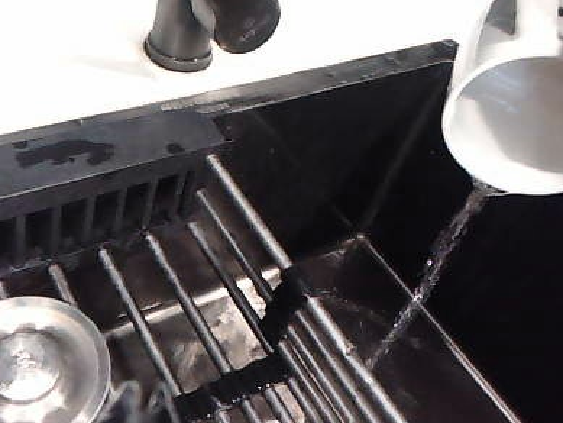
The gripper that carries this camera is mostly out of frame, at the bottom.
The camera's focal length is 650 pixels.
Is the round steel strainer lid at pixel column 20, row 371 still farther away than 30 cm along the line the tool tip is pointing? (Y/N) N
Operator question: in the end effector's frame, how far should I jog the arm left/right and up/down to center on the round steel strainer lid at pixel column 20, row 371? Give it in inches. 3.3 left, then 6.8 down
